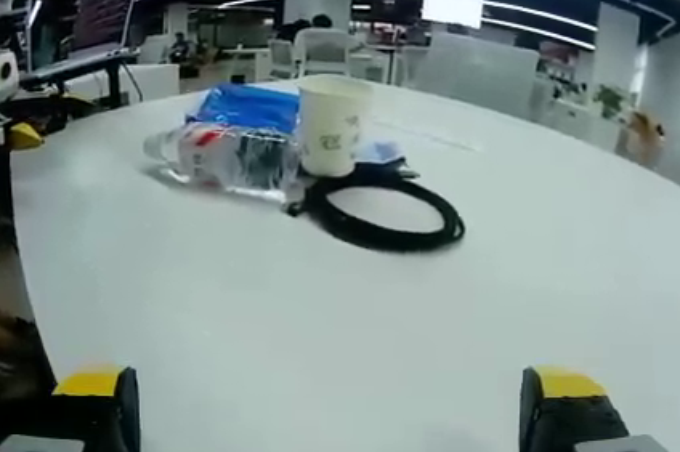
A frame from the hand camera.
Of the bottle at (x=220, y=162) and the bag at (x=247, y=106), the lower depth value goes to the bottle.
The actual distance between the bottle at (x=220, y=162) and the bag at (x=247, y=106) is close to 111 mm.
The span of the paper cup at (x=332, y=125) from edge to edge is 61 mm.
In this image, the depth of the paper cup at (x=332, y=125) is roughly 286 mm.
